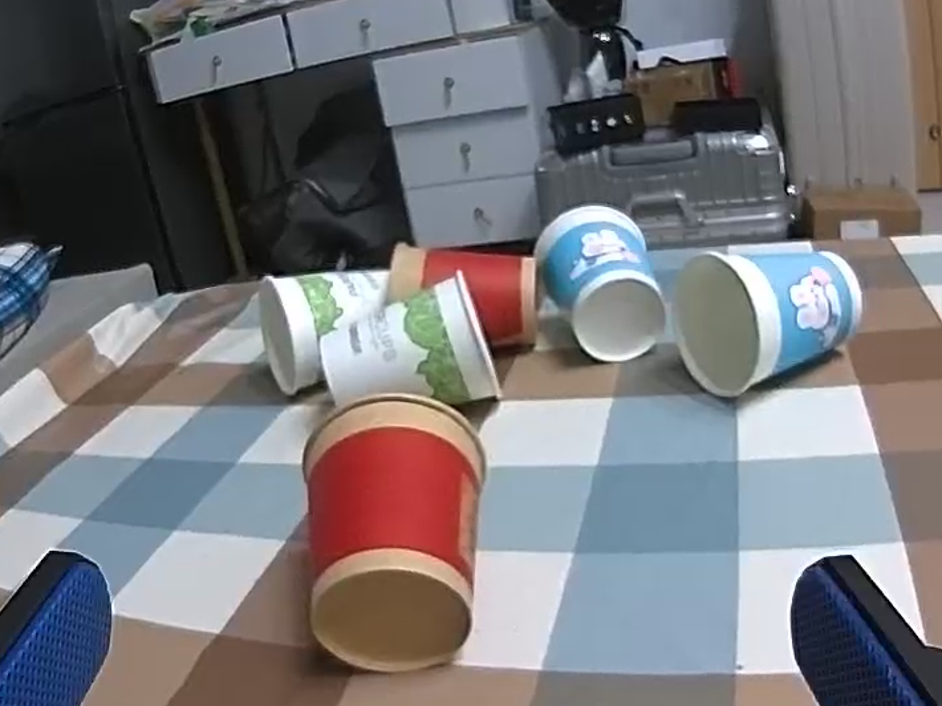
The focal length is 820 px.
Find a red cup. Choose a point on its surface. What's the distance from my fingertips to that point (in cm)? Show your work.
Where the fingertips would meet: pixel (461, 547), depth ≈ 12.9 cm
Red cup: pixel (390, 465), depth ≈ 28.0 cm
Ahead = object depth − fingertip depth = 28.0 − 12.9 = 15.1 cm
Right of the fingertips ≈ -2.3 cm
Down from the fingertips ≈ 1.3 cm
Total distance = √(ahead² + right² + down²) = √(15.1² + (-2.3)² + 1.3²) = 15.3 cm
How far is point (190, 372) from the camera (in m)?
0.556
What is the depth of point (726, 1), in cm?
192.4
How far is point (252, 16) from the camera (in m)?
1.825
